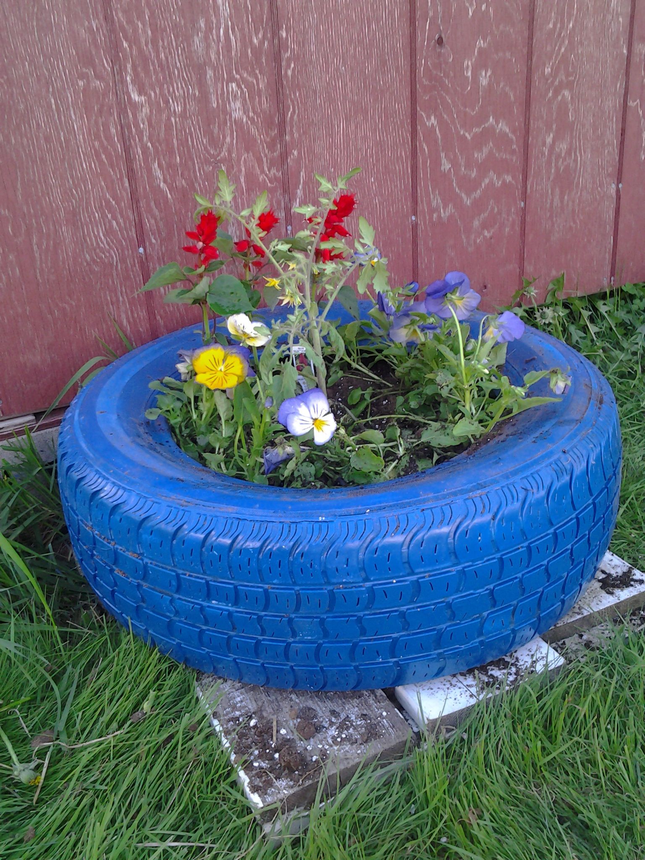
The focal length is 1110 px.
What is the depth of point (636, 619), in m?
1.476
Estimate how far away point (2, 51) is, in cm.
156.2
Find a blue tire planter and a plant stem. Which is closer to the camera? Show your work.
Blue tire planter: pixel (342, 542), depth: about 119.4 cm
Plant stem: pixel (462, 362), depth: about 139.5 cm
Compare the depths: 119.4 < 139.5
Answer: blue tire planter
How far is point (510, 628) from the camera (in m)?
1.283
